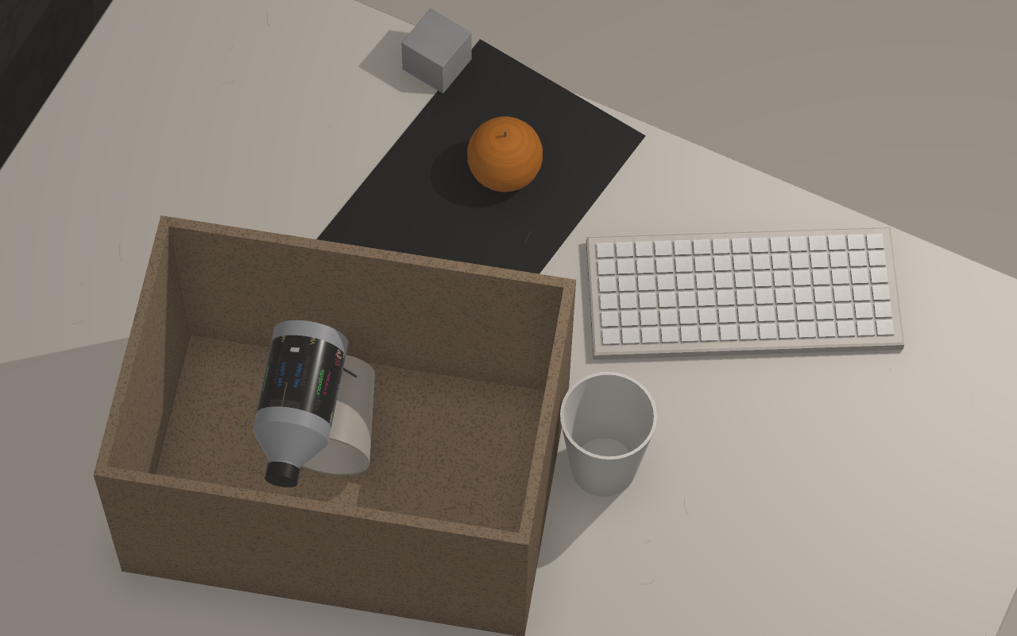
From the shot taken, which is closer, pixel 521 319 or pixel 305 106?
pixel 521 319

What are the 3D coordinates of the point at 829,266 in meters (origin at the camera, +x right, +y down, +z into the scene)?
(0.314, -0.050, 2.765)

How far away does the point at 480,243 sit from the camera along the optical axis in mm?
2787

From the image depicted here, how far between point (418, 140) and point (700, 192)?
0.288 meters

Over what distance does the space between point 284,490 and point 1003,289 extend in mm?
732

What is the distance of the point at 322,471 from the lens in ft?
8.754

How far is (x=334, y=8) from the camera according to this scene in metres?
2.914

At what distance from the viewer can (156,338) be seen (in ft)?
8.415

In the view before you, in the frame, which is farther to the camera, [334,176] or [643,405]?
[334,176]

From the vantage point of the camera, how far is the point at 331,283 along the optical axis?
101.91 inches

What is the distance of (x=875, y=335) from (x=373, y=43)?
60.0 cm

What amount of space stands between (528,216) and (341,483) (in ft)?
1.118

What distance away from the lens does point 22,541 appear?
2.639 meters

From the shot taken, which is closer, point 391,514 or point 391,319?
point 391,514

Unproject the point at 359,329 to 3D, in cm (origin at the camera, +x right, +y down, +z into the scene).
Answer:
(-14.1, 1.1, 266.3)

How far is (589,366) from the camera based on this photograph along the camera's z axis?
8.951 feet

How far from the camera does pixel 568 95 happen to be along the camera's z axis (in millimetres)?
2867
